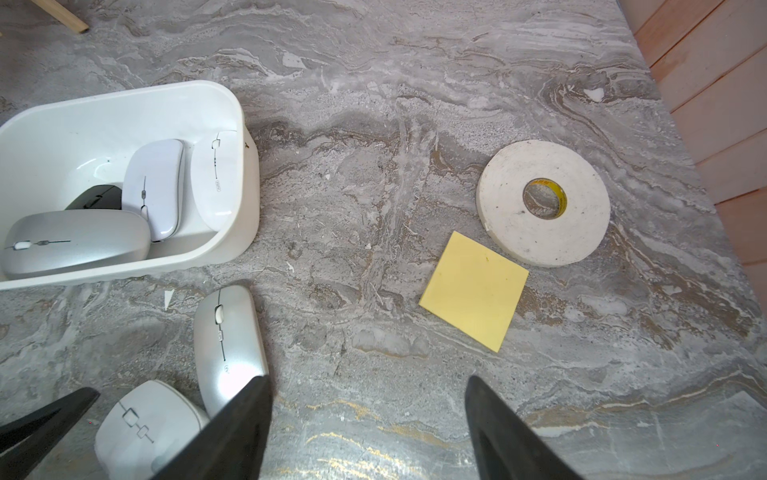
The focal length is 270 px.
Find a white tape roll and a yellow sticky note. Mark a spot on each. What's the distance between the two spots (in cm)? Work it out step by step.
White tape roll: at (557, 241), depth ≈ 25.4 cm
Yellow sticky note: at (472, 292), depth ≈ 24.6 cm
Offset across the image ≈ 9.5 cm
Depth offset = 25.4 - 24.6 = 0.8 cm
Straight-line distance = √(offset across the image² + depth offset²) = √(9.5² + 0.8²) = 9.5 cm
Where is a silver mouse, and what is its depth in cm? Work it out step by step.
Location: (230, 357)
Opposite edges: (195, 357), (262, 342)
Apparent size = √((262 - 195)² + (357 - 342)²) = 69 px
Real size ≈ 5.7 cm
Depth = focal length × real size / apparent size = 270 × 5.7 / 69 = 22.3 cm
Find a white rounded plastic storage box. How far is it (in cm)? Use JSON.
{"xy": [70, 144], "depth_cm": 28.8}
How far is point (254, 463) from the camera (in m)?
0.082
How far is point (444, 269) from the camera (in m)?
0.253
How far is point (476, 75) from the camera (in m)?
0.322
